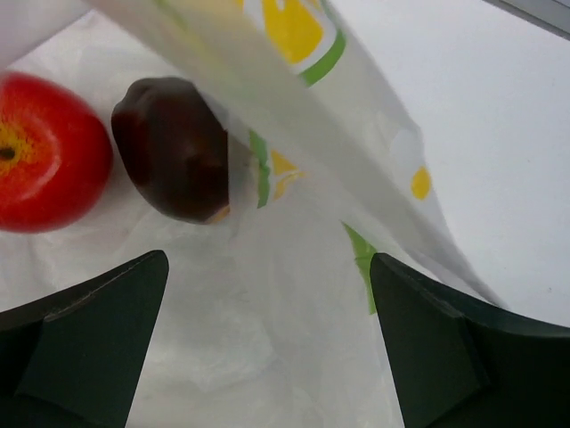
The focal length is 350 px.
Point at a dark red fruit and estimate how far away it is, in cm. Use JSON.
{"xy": [174, 146], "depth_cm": 17.1}
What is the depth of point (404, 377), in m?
0.109
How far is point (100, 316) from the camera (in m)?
0.096
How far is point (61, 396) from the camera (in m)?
0.080
